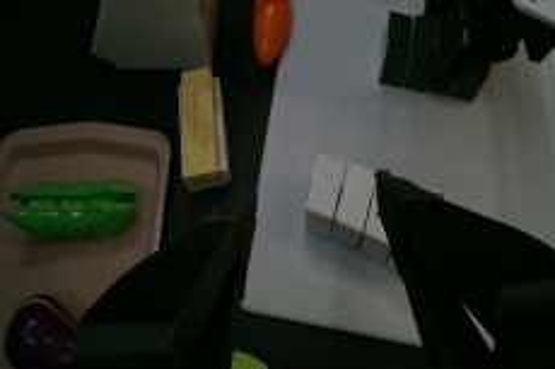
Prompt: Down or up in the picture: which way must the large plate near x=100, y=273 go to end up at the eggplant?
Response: Down

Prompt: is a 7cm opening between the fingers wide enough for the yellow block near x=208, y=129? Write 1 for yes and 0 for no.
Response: 1

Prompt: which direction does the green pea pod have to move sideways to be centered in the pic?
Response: Right

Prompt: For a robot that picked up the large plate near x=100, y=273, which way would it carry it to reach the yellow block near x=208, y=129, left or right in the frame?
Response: Right

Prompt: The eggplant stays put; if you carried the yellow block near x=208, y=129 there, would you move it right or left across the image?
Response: Left

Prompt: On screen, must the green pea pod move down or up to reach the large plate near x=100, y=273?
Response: Down

